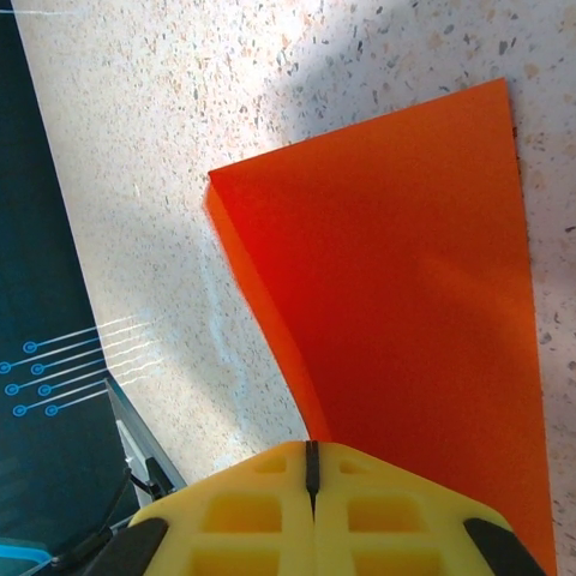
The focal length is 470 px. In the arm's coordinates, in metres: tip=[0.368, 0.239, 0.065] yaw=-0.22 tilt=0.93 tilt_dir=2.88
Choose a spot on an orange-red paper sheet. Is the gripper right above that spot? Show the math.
Orange-red paper sheet: at (373, 237)
Going straight down, the gripper lands at: (477, 373)
Offset right in the picture ≈ -0.034 m
Offset up in the picture ≈ 0.029 m
Picture right, in the arm's axes = (cos(yaw), sin(yaw)) = (cos(-0.22), sin(-0.22)) = (0.976, -0.218)
Picture up, in the arm's axes = (-sin(yaw), cos(yaw)) = (0.218, 0.976)
Move = offset right × picture right + offset up × picture up = -0.034 × (0.976, -0.218) + 0.029 × (0.218, 0.976) = (-0.027, 0.036) m
Goal = tip + move = (0.368, 0.239) + (-0.027, 0.036) = (0.341, 0.275) m
Length of the move = √((-0.027)² + 0.036²) = 0.045 m
Lined up (within 0.02 m)? 0.045 ≥ 0.02, so no
